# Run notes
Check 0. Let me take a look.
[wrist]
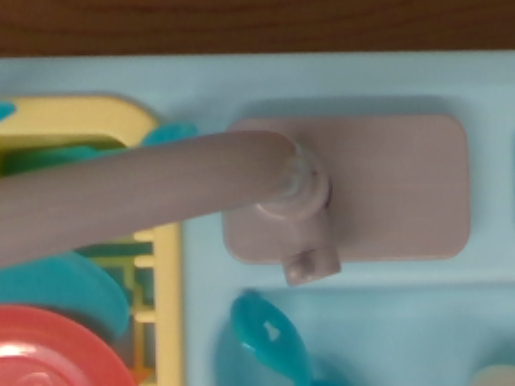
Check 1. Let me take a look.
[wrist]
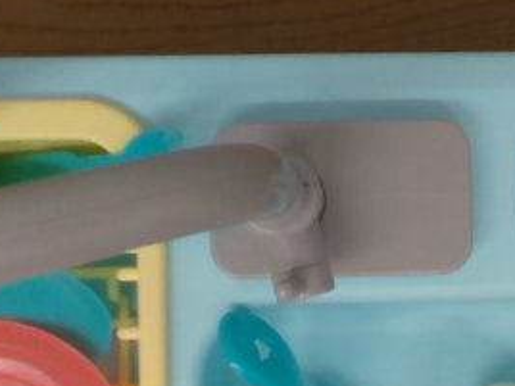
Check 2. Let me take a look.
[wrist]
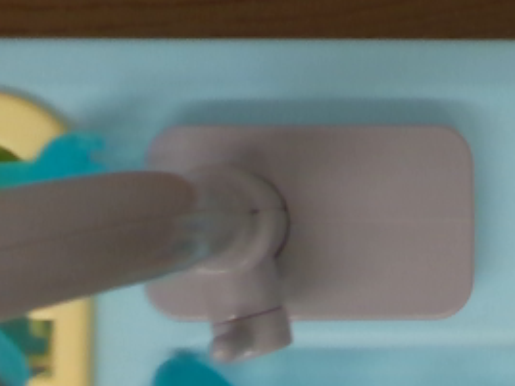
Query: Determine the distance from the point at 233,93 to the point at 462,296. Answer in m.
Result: 0.08 m
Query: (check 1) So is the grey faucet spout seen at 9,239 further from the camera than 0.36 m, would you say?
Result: nope
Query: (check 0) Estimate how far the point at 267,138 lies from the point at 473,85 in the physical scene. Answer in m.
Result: 0.16 m
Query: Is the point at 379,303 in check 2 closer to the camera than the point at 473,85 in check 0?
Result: yep
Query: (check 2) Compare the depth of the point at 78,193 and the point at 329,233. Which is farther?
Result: the point at 329,233
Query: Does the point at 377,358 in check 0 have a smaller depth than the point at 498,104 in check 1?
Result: nope
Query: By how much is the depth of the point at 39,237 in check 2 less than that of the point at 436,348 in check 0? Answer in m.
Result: 0.30 m
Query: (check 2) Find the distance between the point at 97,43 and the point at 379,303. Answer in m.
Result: 0.10 m
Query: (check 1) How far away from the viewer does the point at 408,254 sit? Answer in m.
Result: 0.37 m
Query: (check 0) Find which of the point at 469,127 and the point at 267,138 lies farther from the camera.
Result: the point at 469,127
